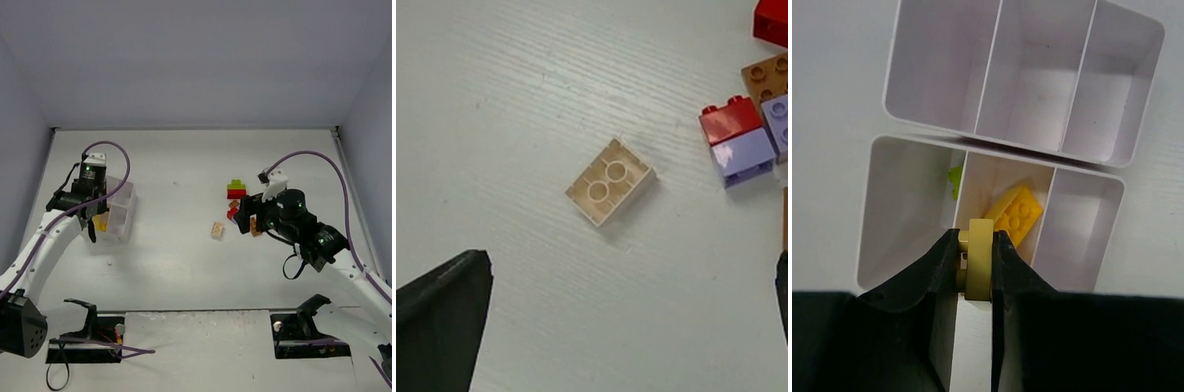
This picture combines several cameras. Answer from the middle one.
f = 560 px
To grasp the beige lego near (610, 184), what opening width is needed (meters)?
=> I'd estimate 0.033 m.
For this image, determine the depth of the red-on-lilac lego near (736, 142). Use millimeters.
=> 312 mm.
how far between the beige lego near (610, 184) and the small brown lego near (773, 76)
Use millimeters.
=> That's roughly 118 mm.
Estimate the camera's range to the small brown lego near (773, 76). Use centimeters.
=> That's 33.8 cm.
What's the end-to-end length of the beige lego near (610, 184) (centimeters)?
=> It measures roughly 4.7 cm.
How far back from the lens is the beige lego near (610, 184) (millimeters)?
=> It's 334 mm away.
